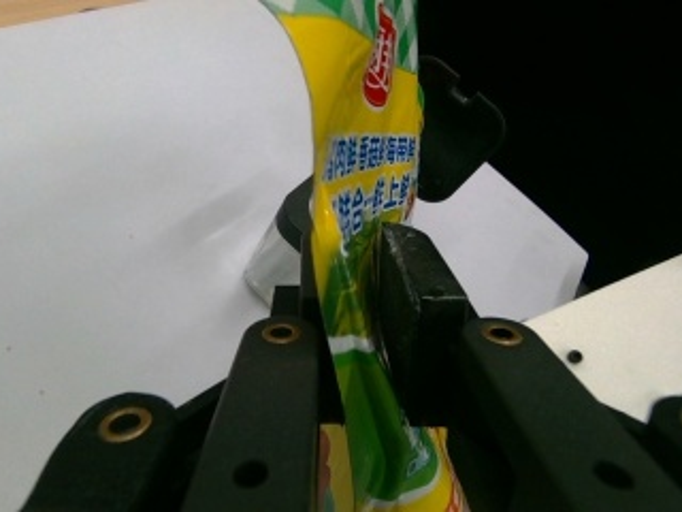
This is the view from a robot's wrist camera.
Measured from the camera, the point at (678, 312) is 16.0 centimetres away.
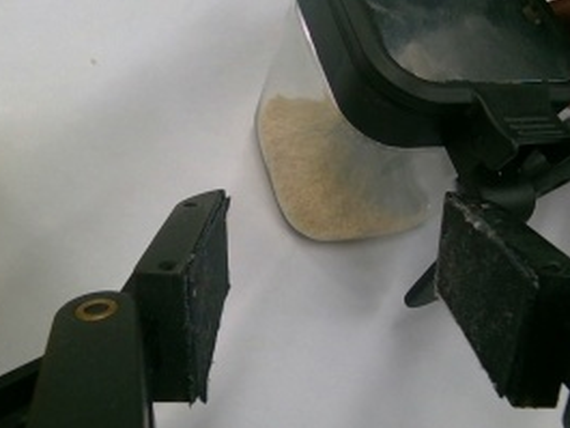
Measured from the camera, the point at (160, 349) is 7.7 centimetres away.
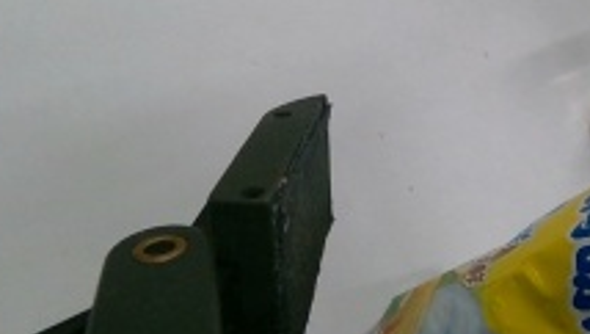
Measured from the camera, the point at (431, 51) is 31.7 centimetres away.
